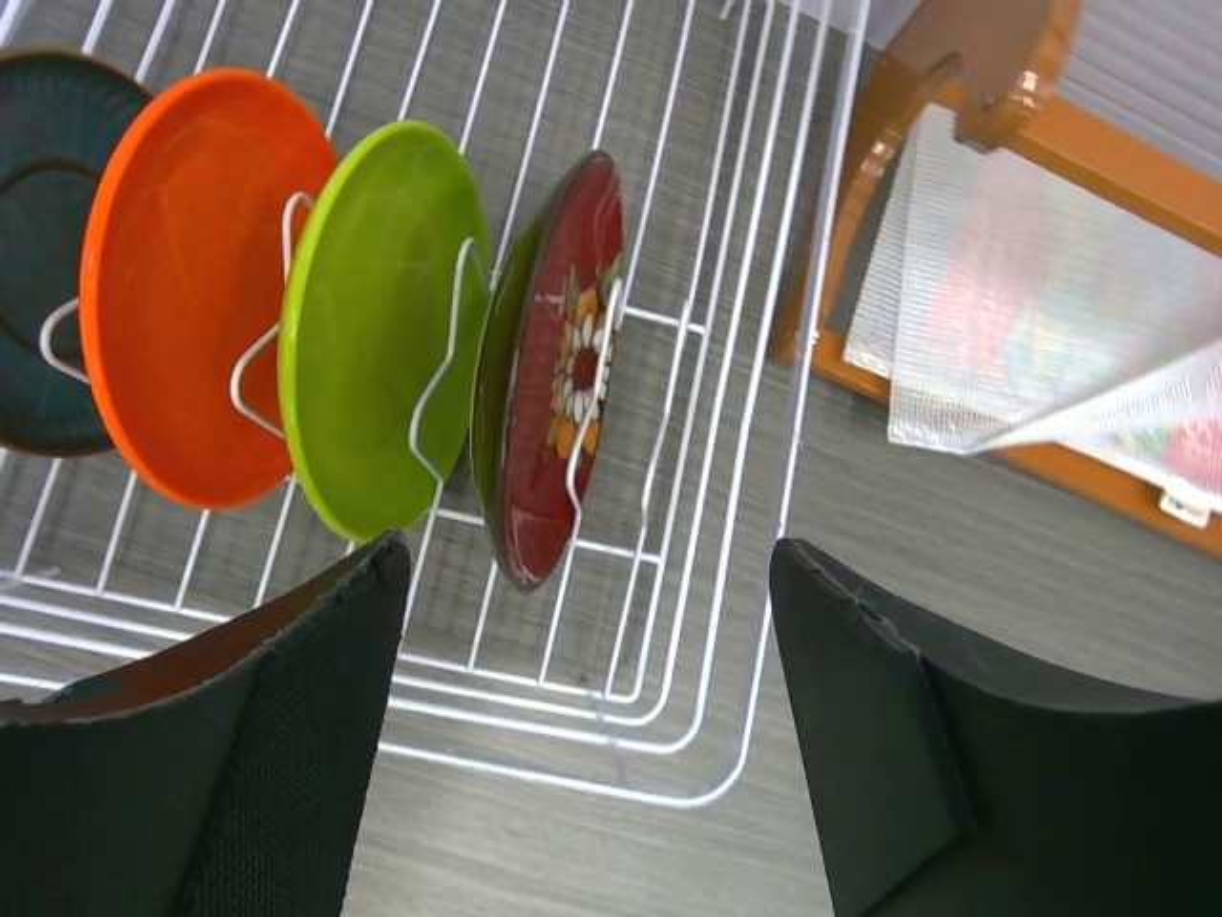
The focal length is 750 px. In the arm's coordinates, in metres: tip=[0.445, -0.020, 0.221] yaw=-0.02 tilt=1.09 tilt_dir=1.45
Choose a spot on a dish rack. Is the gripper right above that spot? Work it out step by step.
Dish rack: at (608, 682)
Spot straight below the gripper: (539, 581)
Offset right in the picture ≈ 0.041 m
Offset up in the picture ≈ -0.041 m
Picture right, in the arm's axes = (cos(yaw), sin(yaw)) = (cos(-0.02), sin(-0.02)) = (1.000, -0.020)
Picture up, in the arm's axes = (-sin(yaw), cos(yaw)) = (0.020, 1.000)
Move = offset right × picture right + offset up × picture up = 0.041 × (1.000, -0.020) + (-0.041) × (0.020, 1.000) = (0.040, -0.042) m
New position = tip + move = (0.445, -0.020) + (0.040, -0.042) = (0.485, -0.062) m
Distance to move = √(0.040² + (-0.042)²) = 0.058 m
Lined up (within 0.02 m)? 0.058 ≥ 0.02, so no
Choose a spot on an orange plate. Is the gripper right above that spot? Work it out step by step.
Orange plate: at (180, 266)
Spot straight below the gripper: (539, 581)
Offset right in the picture ≈ -0.117 m
Offset up in the picture ≈ 0.096 m
Picture right, in the arm's axes = (cos(yaw), sin(yaw)) = (cos(-0.02), sin(-0.02)) = (1.000, -0.020)
Picture up, in the arm's axes = (-sin(yaw), cos(yaw)) = (0.020, 1.000)
Move = offset right × picture right + offset up × picture up = -0.117 × (1.000, -0.020) + 0.096 × (0.020, 1.000) = (-0.115, 0.098) m
New position = tip + move = (0.445, -0.020) + (-0.115, 0.098) = (0.330, 0.078) m
Distance to move = √((-0.115)² + 0.098²) = 0.151 m
Lined up (within 0.02 m)? 0.151 ≥ 0.02, so no
